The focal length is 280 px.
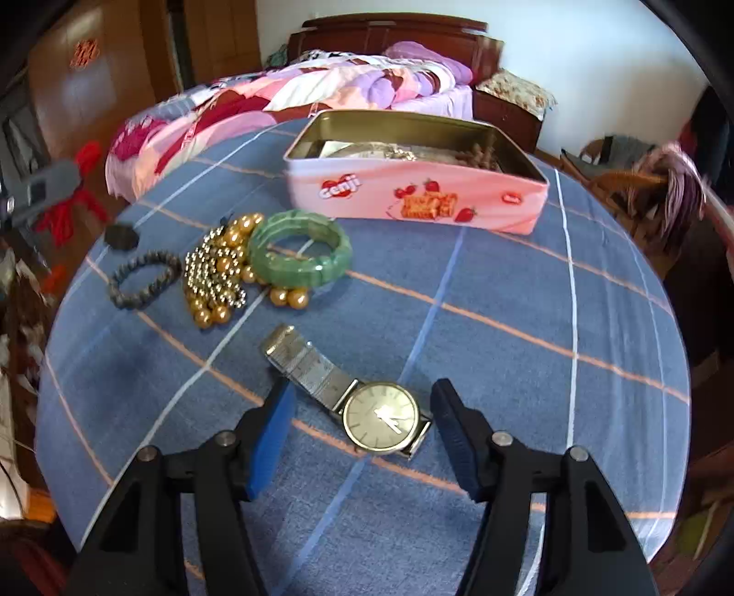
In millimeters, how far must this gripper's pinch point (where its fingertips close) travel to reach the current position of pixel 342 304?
47

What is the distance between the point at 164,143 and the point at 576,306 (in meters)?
1.099

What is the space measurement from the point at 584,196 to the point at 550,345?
232 millimetres

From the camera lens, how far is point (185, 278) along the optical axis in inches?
5.98

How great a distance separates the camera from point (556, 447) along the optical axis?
9.6 cm

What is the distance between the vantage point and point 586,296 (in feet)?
0.493

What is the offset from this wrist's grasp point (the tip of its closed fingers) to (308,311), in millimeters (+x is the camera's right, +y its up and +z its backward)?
(-28, 37, -19)

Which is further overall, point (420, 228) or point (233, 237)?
point (420, 228)

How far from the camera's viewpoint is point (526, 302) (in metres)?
0.150

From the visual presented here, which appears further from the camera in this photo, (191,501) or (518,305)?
(518,305)

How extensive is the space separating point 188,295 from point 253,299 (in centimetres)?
4.3

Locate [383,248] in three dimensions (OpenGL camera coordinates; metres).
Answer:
(0.016, 0.041, -0.177)

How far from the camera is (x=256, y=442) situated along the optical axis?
0.242 feet

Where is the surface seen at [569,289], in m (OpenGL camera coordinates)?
(0.148, 0.017, -0.155)

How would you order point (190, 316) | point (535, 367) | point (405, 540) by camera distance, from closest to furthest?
1. point (405, 540)
2. point (535, 367)
3. point (190, 316)

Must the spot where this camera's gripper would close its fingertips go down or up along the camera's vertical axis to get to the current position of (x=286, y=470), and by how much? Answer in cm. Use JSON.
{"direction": "down", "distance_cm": 2.8}

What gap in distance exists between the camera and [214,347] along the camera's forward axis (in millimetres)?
135

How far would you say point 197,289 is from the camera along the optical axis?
14.5cm

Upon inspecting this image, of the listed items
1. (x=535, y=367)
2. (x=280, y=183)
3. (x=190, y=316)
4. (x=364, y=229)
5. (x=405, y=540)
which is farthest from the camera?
(x=280, y=183)

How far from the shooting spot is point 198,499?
4.9 cm

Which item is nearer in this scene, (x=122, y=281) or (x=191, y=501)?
(x=191, y=501)

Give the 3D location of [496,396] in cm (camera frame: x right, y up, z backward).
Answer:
(6.5, -4.0, -11.7)

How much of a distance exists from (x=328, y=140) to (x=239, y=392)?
0.917 feet

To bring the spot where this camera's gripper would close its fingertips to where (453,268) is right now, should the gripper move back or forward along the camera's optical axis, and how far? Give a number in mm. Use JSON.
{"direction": "forward", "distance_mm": 37}

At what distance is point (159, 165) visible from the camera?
61.3 cm

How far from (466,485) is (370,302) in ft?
0.343

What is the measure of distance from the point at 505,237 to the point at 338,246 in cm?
12.7
